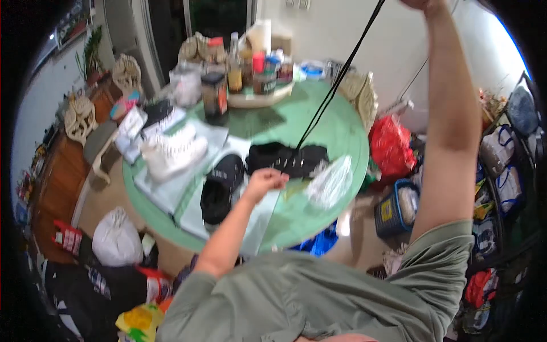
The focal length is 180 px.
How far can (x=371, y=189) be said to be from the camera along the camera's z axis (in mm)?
1536

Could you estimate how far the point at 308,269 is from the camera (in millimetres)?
268

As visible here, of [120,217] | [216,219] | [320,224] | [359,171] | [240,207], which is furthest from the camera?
[120,217]

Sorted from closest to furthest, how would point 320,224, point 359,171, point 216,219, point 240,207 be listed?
point 240,207 → point 216,219 → point 320,224 → point 359,171

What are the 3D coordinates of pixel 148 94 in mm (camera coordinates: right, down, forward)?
(-1551, -968, 1445)

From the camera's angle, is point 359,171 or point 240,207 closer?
point 240,207

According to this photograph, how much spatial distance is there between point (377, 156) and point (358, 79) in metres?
0.719

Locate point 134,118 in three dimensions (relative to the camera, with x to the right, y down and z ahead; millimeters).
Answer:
(-652, -260, 548)

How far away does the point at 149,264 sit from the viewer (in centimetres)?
98.4

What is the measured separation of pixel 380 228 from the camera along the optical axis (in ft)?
4.109

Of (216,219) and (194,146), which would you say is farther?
(194,146)

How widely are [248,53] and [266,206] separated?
772 millimetres

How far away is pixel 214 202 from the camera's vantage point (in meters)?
0.458

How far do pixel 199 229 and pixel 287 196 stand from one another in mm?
330

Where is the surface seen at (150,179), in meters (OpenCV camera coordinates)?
(-0.520, 0.013, 0.564)

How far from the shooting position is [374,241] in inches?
49.67

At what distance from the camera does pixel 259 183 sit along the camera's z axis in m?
0.441

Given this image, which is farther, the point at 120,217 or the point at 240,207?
the point at 120,217

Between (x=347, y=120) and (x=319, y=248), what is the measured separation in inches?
30.27

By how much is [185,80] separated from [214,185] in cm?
61.7

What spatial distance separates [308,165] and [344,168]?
0.134m

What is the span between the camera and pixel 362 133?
0.795 meters

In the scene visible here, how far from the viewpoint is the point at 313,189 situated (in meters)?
0.564
